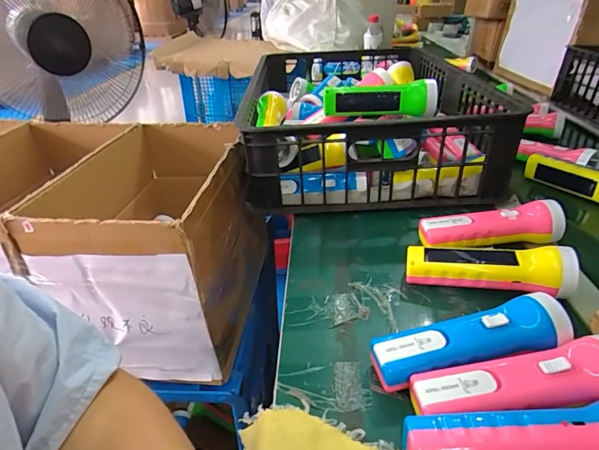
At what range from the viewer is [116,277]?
1.505 feet

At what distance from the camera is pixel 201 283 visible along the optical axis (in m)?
0.458

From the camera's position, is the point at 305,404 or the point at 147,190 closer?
the point at 305,404

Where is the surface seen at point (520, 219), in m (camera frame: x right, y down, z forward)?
(0.267, -0.007, 0.473)

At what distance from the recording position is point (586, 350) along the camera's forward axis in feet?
0.988

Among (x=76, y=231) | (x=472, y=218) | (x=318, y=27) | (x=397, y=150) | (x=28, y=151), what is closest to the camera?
(x=76, y=231)

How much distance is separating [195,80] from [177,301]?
4.064ft

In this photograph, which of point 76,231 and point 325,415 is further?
point 76,231

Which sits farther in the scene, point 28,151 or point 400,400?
point 28,151

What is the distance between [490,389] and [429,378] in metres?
0.042

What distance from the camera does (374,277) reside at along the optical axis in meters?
0.458

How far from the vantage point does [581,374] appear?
28.4 cm

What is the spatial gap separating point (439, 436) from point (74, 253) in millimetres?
409

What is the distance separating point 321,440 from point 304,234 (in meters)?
0.288

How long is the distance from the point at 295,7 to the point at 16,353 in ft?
5.424

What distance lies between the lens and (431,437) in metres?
0.257

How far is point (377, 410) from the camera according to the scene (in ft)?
1.039

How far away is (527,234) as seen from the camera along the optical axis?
0.467 m

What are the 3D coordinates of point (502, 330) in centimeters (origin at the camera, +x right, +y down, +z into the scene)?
(16.9, 8.8, 32.8)

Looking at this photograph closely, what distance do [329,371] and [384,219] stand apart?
273mm

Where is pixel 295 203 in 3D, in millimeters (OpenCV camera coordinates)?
(-6, -32, 583)

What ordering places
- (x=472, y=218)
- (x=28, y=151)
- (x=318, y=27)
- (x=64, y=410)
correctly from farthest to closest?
1. (x=318, y=27)
2. (x=28, y=151)
3. (x=472, y=218)
4. (x=64, y=410)

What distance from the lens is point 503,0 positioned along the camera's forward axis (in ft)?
3.684
